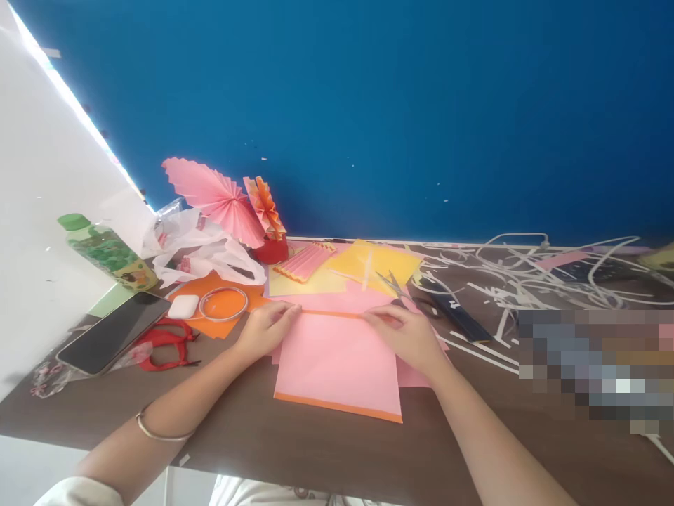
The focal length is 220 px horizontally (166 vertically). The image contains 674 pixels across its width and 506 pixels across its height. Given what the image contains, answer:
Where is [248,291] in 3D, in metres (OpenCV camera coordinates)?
(-0.166, 0.098, 0.399)

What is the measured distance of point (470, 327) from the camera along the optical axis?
0.402m

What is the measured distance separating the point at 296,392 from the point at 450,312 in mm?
292

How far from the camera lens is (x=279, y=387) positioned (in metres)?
0.286

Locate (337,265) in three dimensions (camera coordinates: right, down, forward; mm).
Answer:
(-2, 35, 487)

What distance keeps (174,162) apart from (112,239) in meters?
0.185

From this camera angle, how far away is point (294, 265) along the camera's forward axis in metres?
0.465

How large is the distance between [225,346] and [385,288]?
1.011 feet

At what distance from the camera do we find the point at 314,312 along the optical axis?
31.9cm

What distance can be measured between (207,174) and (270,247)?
21.0 centimetres

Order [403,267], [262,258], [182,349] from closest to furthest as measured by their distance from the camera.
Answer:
[182,349] < [262,258] < [403,267]

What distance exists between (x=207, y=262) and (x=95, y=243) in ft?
0.543

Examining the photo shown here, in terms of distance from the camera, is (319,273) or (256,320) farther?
(319,273)

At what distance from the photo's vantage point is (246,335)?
0.889 feet

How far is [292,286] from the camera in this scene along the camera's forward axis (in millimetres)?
426

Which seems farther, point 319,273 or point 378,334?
point 319,273

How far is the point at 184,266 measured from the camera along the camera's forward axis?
37.0cm

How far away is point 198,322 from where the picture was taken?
0.331m

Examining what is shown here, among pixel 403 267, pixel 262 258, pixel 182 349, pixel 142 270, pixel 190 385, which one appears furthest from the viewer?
pixel 403 267

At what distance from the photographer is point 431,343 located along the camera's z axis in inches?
11.70

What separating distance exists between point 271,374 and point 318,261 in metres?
0.280

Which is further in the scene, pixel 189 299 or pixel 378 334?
pixel 189 299

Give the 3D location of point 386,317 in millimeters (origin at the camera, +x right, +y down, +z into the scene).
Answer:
(66, 121, 342)
